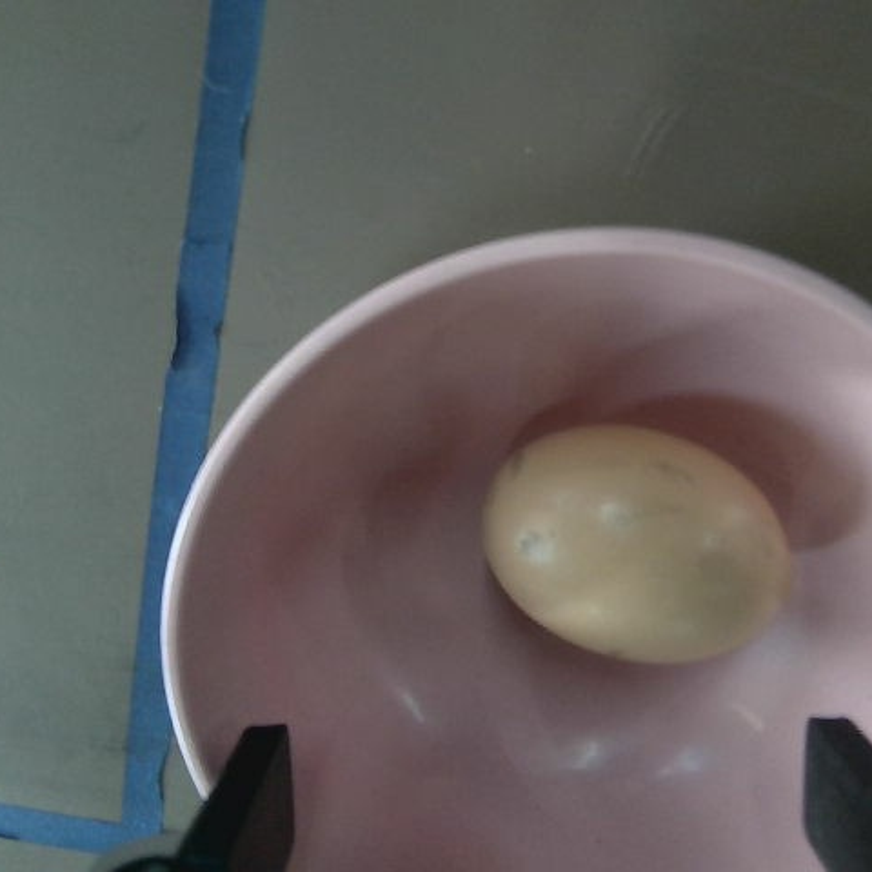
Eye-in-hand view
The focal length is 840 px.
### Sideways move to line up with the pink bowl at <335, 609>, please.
About 4.0 centimetres to the left, I think.

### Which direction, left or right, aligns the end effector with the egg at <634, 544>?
That's right.

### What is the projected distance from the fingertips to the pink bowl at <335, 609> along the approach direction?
Roughly 1.0 centimetres.

